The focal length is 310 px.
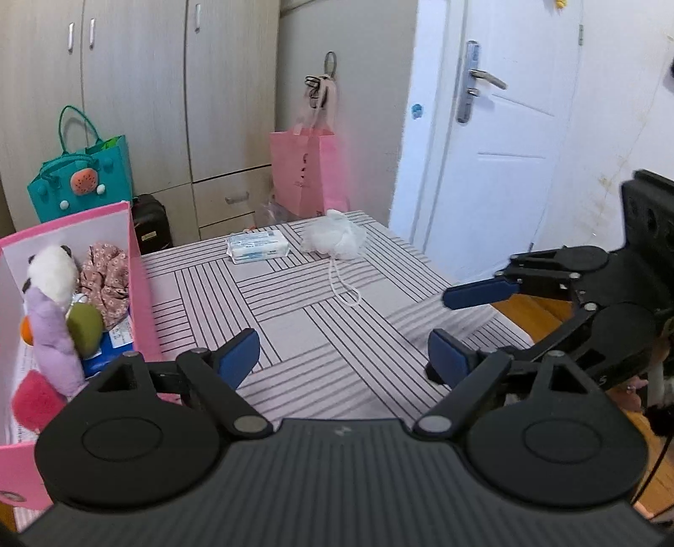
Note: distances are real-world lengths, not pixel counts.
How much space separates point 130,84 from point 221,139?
407 mm

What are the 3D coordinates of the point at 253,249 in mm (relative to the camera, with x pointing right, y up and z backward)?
(-116, 14, -410)

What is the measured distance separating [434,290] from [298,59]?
0.947 m

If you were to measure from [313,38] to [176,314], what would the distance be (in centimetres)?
93.0

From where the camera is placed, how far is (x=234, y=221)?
1228 mm

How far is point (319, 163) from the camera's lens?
0.796 metres

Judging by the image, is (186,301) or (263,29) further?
(263,29)

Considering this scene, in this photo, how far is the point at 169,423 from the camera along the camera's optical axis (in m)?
0.053

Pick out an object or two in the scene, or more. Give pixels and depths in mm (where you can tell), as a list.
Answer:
- striped table (320, 333): 325 mm
- pink box (139, 269)
- tissue pack (258, 248): 413 mm
- white door (497, 139): 818 mm
- white panda plush (53, 272)
- white mesh bath puff (335, 234)

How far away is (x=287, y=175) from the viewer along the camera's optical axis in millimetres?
977

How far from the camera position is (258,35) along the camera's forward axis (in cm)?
88.2

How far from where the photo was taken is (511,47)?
64.9 centimetres

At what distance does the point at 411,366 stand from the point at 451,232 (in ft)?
2.335

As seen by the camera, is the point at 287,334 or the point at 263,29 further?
the point at 263,29

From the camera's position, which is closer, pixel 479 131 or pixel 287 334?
pixel 287 334

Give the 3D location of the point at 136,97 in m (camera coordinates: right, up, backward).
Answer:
(-0.640, 0.510, -0.733)

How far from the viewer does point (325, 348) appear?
307mm

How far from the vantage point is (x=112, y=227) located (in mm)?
299
